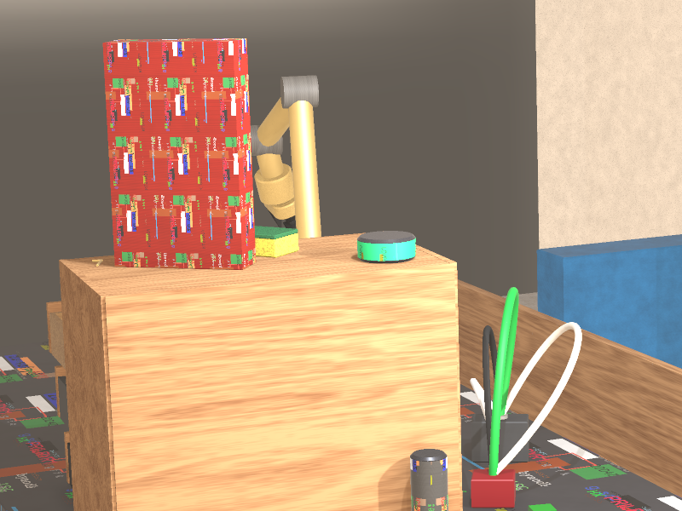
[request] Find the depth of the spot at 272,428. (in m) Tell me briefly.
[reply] The depth of the spot at 272,428 is 2.79 m.
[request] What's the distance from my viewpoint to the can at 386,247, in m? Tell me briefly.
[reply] In this image, the depth of the can at 386,247 is roughly 2.85 m.
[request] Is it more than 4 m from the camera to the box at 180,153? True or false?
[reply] False.
